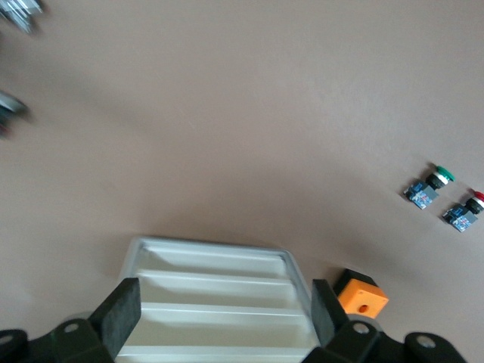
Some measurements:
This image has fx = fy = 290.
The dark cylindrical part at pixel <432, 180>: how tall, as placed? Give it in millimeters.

25 millimeters.

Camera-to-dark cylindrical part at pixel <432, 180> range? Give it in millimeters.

526 millimeters.

